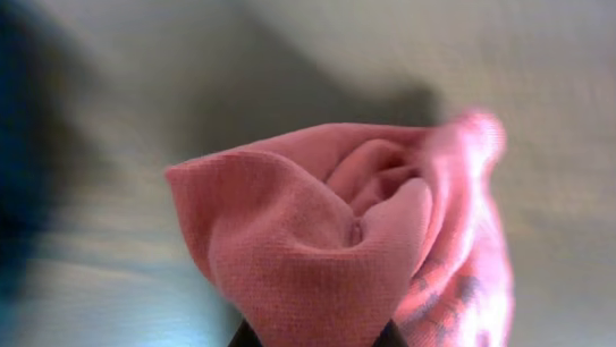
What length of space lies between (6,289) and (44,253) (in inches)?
1.00

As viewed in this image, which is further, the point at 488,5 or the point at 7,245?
the point at 488,5

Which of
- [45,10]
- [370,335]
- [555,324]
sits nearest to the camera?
[370,335]

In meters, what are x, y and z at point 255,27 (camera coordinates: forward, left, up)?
(0.255, 0.036, 0.101)

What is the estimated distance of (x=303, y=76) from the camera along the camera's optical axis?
0.26 meters

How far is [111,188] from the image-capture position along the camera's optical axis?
0.22 metres

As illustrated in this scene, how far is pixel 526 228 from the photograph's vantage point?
0.27 meters

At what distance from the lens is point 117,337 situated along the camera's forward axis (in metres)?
0.21

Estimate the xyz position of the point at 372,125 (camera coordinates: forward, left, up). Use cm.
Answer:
(23.7, -4.2, 3.1)

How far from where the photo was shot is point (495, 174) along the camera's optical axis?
0.27 meters

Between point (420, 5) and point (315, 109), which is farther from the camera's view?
point (420, 5)

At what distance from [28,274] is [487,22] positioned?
1.185ft

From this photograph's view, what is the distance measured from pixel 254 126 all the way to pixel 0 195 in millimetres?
149

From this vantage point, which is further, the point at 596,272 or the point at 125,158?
the point at 596,272

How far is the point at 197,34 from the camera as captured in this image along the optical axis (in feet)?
0.81

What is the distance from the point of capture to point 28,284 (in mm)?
207

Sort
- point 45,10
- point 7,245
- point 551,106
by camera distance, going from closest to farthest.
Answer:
point 7,245 → point 45,10 → point 551,106

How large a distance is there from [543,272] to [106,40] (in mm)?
346

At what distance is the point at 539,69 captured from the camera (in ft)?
0.97

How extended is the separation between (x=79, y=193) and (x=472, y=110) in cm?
27.4

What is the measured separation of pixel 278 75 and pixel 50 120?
0.14 metres

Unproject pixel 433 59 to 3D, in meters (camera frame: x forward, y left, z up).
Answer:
(0.279, -0.096, 0.087)

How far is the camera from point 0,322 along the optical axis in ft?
0.66
